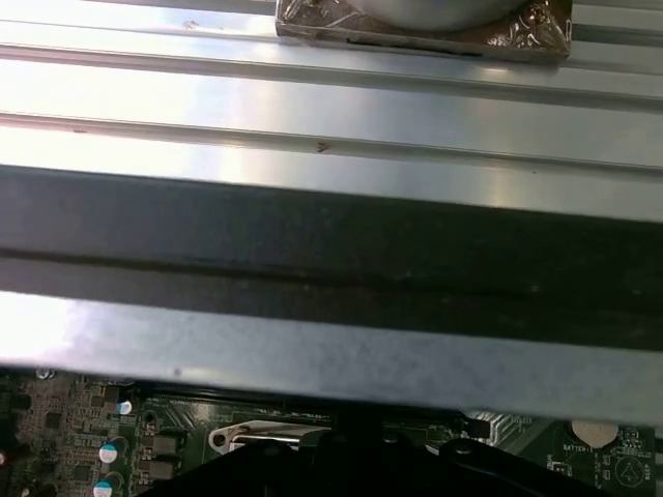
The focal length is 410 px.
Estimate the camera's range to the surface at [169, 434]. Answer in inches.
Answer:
7.0 inches.
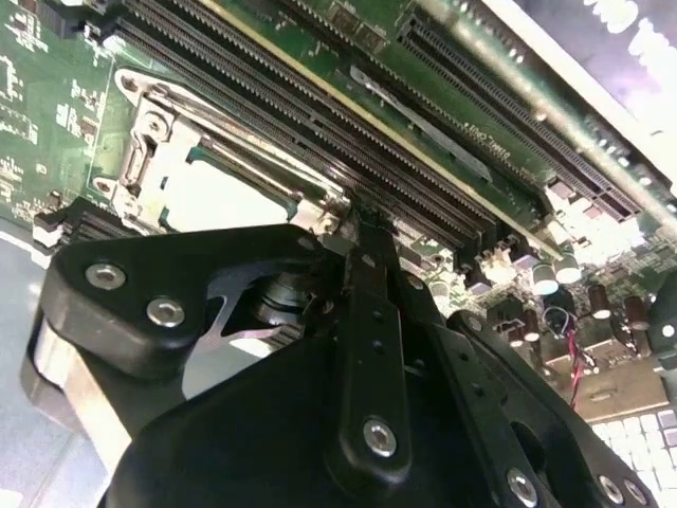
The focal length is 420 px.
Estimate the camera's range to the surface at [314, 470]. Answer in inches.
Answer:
2.4 inches.
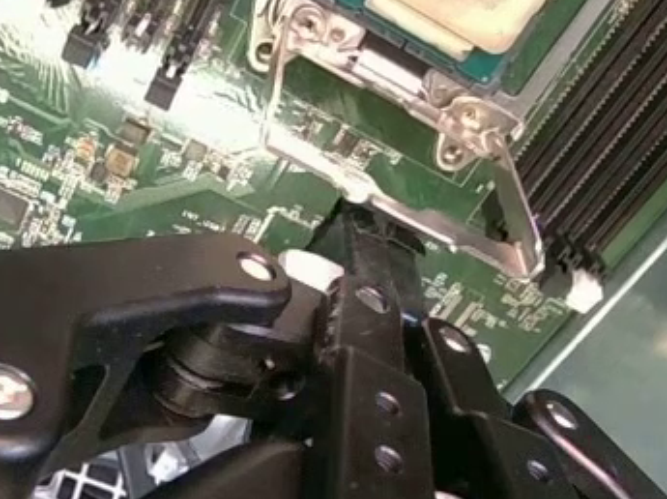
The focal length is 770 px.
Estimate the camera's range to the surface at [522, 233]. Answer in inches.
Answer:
7.9 inches.
